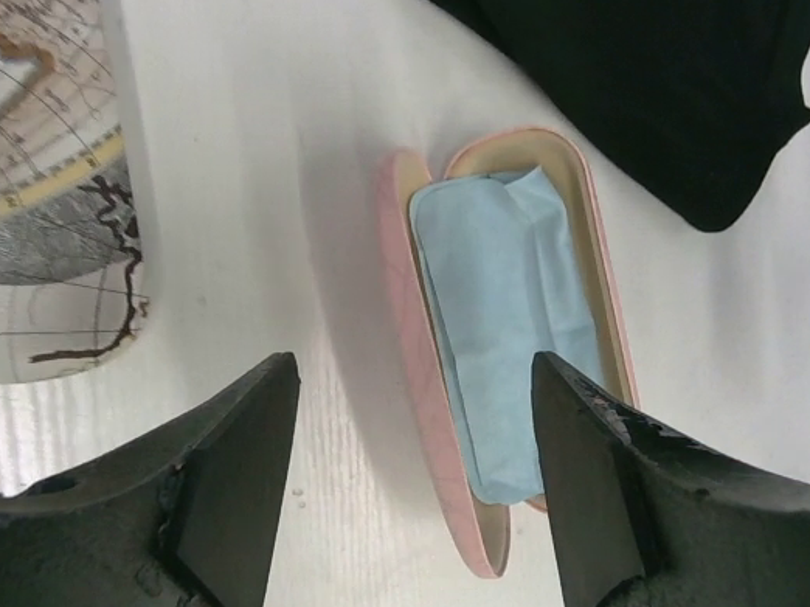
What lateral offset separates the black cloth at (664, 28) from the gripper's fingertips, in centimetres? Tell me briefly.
It's 11.8 centimeters right.
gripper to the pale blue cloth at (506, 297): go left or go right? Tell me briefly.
I'm going with right.
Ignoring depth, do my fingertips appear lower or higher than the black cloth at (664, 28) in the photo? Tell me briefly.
The fingertips are lower in the photo.
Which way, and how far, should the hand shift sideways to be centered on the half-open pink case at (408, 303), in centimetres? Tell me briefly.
Maybe 0.1 centimeters left.
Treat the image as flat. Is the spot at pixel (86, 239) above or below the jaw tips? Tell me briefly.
In the image, the spot at pixel (86, 239) is above the jaw tips.
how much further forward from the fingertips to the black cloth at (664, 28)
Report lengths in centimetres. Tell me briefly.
That'd be 19.1 centimeters.
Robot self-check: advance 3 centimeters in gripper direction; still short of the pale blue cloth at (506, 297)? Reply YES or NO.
YES
